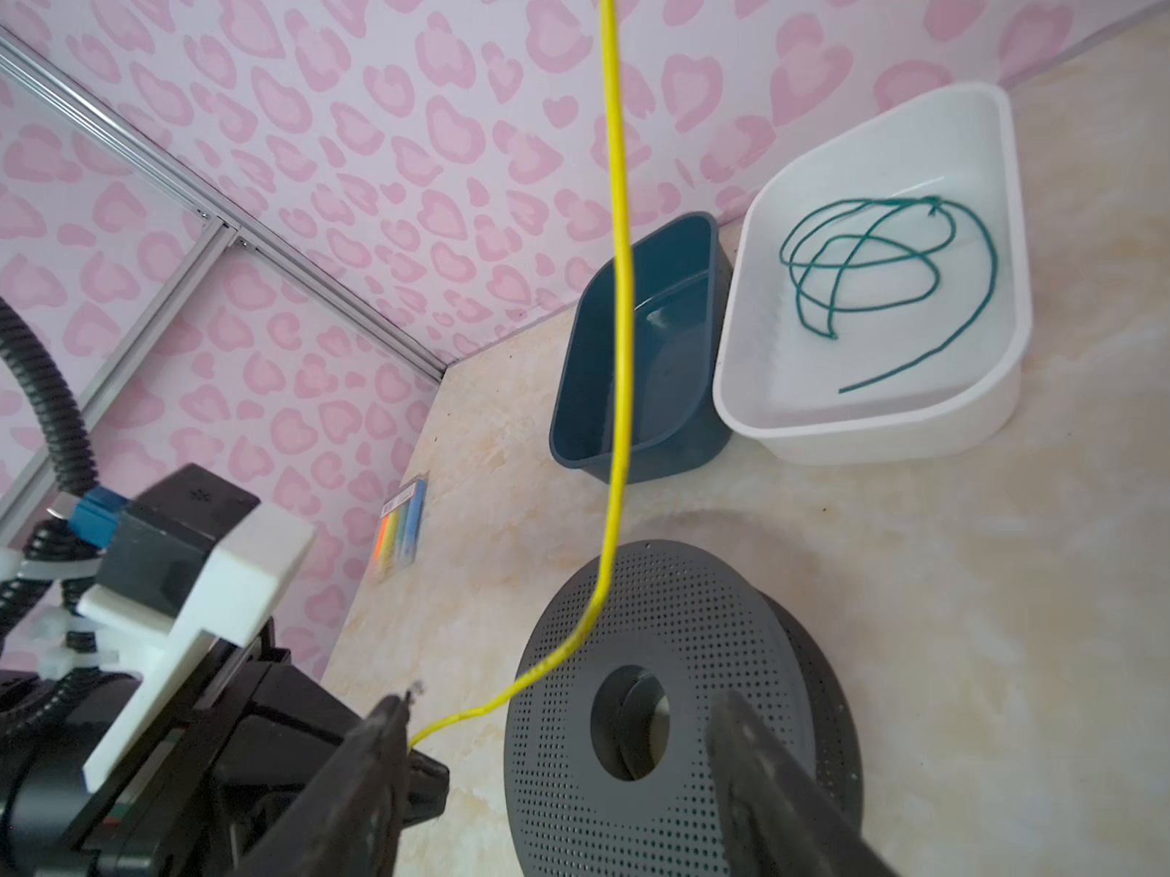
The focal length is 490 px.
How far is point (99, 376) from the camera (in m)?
0.620
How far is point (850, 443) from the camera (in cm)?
28.1
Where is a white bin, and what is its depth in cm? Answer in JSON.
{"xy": [937, 147], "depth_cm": 34.7}
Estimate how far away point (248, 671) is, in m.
0.189
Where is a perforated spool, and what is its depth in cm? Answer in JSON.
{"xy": [688, 623], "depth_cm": 27.6}
